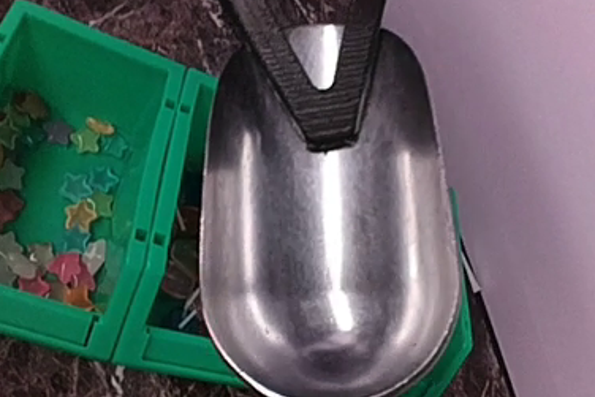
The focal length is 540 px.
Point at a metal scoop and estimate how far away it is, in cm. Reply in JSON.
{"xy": [331, 258], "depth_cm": 14.4}
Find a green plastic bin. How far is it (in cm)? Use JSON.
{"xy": [86, 73], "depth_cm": 30.6}
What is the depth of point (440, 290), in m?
0.135
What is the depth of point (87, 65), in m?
0.301
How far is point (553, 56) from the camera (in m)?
0.516
